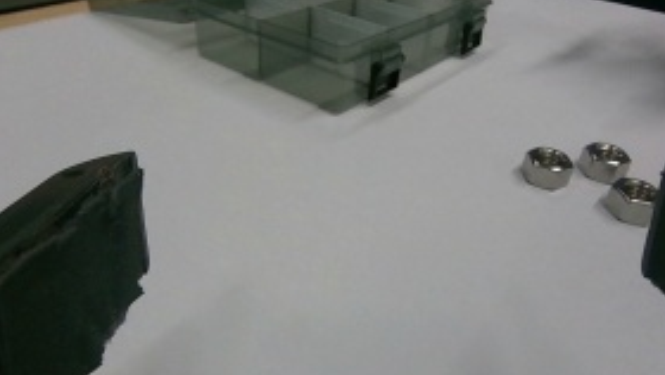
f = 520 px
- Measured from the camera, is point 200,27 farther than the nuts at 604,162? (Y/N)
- Y
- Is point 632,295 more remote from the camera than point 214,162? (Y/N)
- N
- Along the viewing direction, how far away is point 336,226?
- I'd estimate 21.7 centimetres.
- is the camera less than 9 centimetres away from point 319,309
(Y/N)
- N
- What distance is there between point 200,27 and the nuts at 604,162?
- roughly 26.1 centimetres
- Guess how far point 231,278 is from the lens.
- About 19.0 centimetres.
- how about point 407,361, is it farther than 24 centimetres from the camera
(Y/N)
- N
